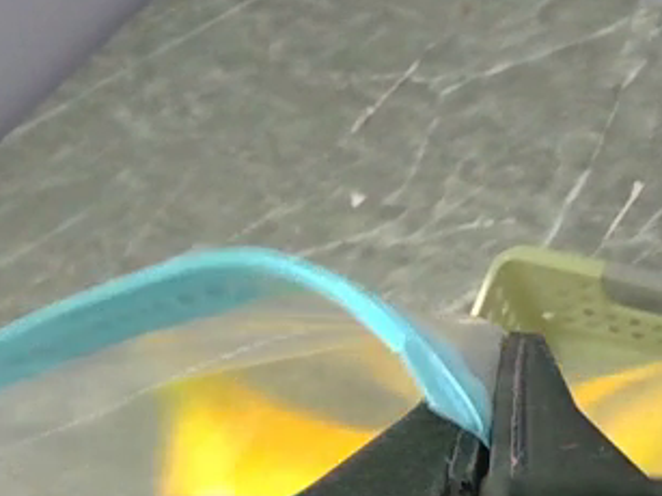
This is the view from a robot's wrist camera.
What distance is pixel (x=488, y=290) from the camera at?
1: 0.53 meters
2: 0.89 meters
3: 1.49 meters
4: 2.49 meters
1
What distance is pixel (x=171, y=102) from the camera at?
1: 0.56 meters
2: 1.22 meters
3: 0.38 meters
4: 0.83 meters
4
Let me check the distance from pixel (x=488, y=447) to pixel (x=3, y=441).
1: 0.66 meters
2: 0.35 meters
3: 0.19 meters
1
Depth reading at pixel (x=535, y=102)?
1: 0.70 meters
2: 0.98 meters
1
Give me the depth of pixel (x=119, y=253).
1: 1.08 meters
2: 0.76 meters
2
Tell me which of pixel (x=488, y=447) and pixel (x=123, y=272) sits nearer to the lens.
1: pixel (x=123, y=272)
2: pixel (x=488, y=447)
2
